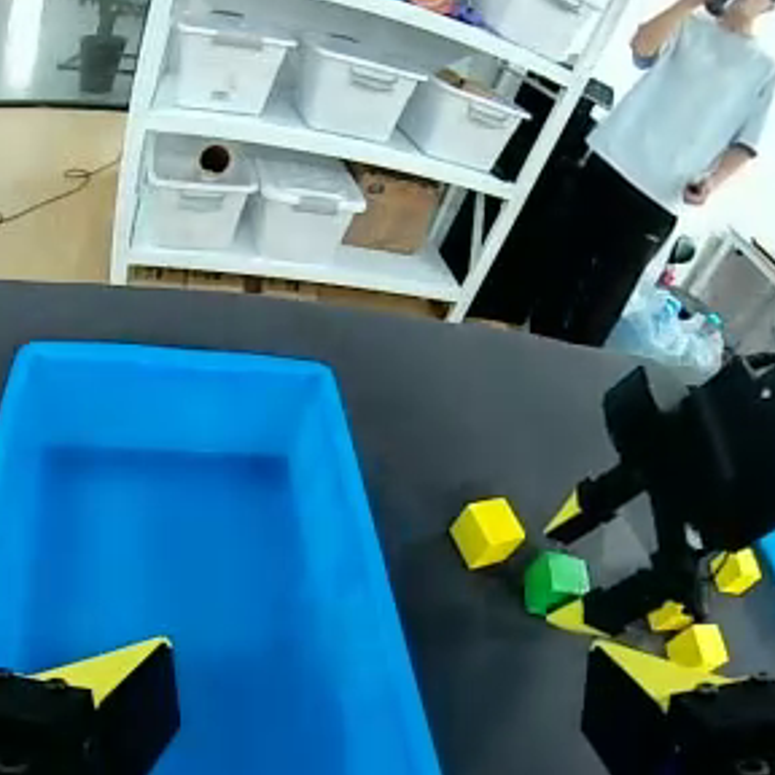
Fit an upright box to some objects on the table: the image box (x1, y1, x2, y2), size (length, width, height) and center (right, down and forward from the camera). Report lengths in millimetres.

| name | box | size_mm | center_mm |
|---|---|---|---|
| yellow cube | [449, 498, 525, 568] | [35, 30, 28] | [60, 92, 337] |

